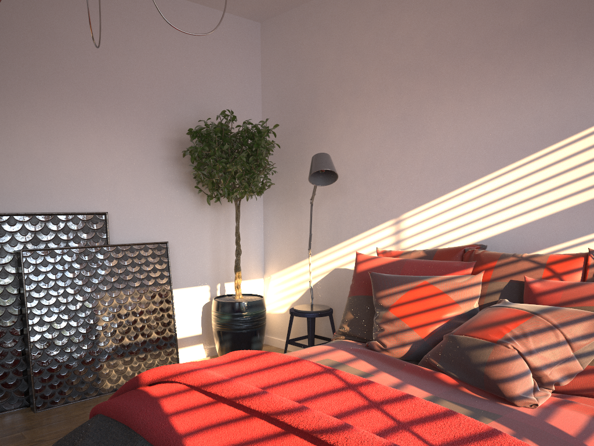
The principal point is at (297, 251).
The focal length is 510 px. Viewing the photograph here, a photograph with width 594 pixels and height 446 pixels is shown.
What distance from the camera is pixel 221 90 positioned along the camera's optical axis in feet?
14.3

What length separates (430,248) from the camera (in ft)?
11.3

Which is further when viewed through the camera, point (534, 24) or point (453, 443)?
point (534, 24)

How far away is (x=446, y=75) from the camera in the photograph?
3289mm

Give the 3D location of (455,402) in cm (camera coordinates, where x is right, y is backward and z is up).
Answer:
(58, -190, -56)

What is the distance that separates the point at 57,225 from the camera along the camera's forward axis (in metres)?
3.43

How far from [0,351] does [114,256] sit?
0.91m

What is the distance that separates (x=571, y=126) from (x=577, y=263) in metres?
0.77

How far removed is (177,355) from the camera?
388cm

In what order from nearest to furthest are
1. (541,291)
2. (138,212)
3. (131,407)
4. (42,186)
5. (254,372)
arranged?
(131,407) → (254,372) → (541,291) → (42,186) → (138,212)

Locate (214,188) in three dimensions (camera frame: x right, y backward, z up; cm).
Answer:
(-63, -397, 48)

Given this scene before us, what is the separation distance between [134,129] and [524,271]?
286 centimetres

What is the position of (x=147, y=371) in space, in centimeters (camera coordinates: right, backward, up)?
(-64, -219, -51)

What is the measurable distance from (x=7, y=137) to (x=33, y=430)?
1.81 meters

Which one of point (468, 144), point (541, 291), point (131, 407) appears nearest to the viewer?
point (131, 407)

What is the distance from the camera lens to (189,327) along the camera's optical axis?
14.0ft

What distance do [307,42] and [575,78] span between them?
2.16 meters

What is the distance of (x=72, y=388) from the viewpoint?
11.0 feet

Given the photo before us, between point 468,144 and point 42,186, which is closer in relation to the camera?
point 468,144

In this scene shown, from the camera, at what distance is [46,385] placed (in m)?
3.26

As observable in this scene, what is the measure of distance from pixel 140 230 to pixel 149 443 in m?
2.43

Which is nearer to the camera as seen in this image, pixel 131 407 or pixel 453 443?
pixel 453 443

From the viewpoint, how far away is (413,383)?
6.96 ft
